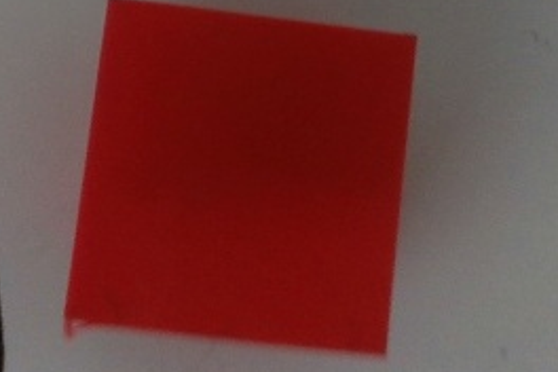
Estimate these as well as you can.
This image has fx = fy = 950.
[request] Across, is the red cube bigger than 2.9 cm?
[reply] Yes
